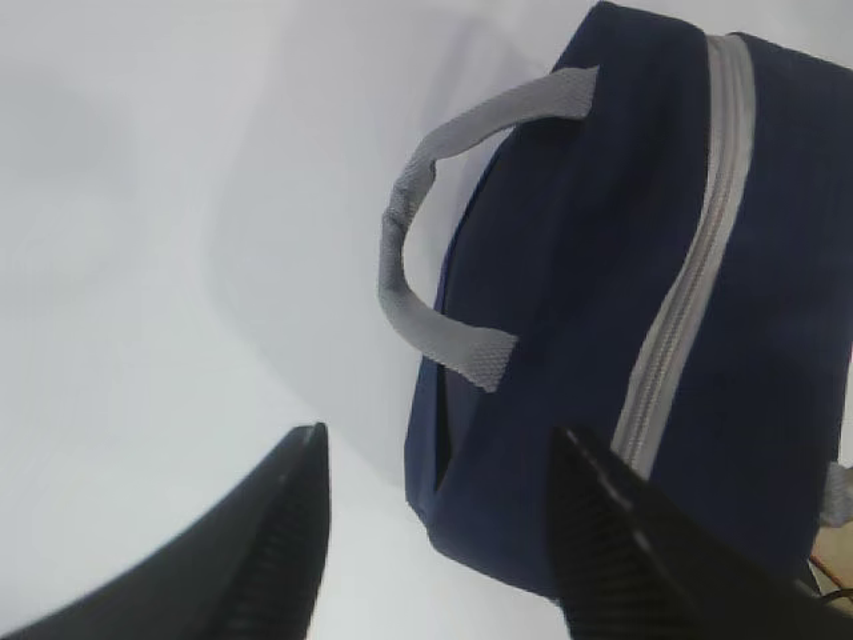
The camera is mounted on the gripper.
For the grey handle @ column 475, row 352 to get to the bag @ column 647, row 292, it must be dragged across the image to the right.
The horizontal direction the grey handle @ column 475, row 352 must move in the image to reach the zipper @ column 668, row 343 is right.
